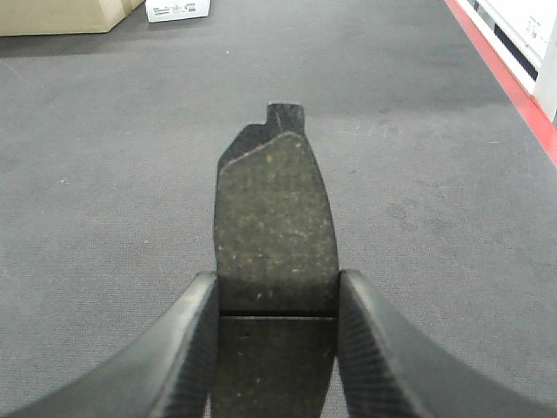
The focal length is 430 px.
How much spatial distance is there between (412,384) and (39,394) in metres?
0.38

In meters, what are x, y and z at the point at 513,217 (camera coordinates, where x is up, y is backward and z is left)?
(-0.023, -0.446, -0.243)

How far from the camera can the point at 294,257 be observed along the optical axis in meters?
0.12

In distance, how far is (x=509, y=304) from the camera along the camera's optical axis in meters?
0.37

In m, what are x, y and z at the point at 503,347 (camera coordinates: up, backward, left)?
(-0.119, -0.339, -0.177)

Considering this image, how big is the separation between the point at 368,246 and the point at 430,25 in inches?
24.93

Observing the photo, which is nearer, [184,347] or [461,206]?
[184,347]

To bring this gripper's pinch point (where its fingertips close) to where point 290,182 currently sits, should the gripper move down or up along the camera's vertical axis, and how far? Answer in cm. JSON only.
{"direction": "up", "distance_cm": 3.4}

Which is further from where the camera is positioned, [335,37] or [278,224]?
[335,37]

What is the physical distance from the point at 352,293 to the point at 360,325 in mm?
10

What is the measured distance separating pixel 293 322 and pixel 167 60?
32.23 inches

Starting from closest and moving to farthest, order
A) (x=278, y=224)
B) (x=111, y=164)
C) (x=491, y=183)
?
(x=278, y=224) → (x=491, y=183) → (x=111, y=164)

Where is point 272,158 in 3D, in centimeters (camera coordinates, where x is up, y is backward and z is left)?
(1.0, -12.4, 0.1)

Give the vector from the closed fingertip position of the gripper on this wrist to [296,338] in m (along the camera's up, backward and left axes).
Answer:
(-0.012, -0.005, -0.005)

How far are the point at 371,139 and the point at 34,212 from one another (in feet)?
1.43

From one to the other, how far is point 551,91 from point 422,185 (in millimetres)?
291

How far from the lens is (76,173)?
1.900ft

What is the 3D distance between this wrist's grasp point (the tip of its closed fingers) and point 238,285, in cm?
1.2

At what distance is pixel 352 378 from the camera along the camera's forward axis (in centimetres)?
10.4

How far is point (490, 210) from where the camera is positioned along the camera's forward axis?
455mm

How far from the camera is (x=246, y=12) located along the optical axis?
3.370 feet

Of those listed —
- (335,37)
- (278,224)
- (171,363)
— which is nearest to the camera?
(171,363)

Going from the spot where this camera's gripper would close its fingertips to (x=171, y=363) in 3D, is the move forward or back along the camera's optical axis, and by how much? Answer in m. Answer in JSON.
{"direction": "back", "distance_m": 0.046}

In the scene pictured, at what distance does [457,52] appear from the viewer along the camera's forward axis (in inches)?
29.96

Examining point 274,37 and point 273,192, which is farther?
point 274,37

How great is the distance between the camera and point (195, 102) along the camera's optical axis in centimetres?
70.9

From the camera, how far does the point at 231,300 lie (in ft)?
0.40
